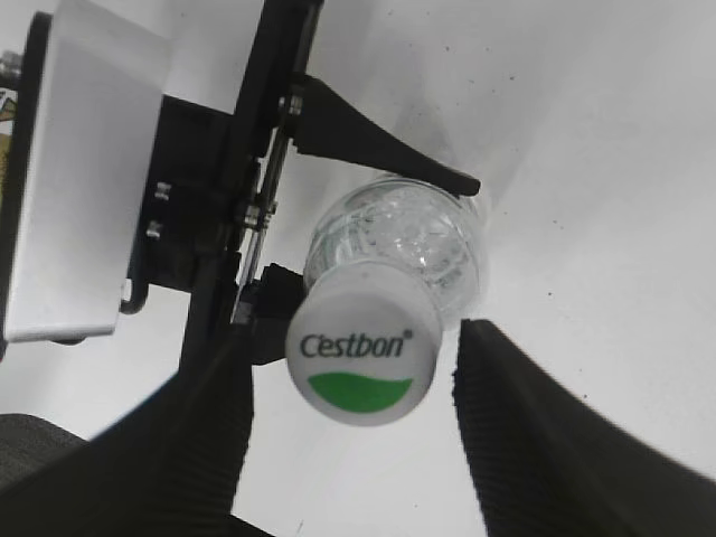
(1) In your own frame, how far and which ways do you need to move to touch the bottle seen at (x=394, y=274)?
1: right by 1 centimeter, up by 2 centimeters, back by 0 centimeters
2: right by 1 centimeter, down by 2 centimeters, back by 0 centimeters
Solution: 1: right by 1 centimeter, up by 2 centimeters, back by 0 centimeters
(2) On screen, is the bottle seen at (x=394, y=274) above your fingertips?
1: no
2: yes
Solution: 2: yes
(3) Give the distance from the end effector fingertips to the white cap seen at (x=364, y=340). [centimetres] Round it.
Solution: 2 centimeters
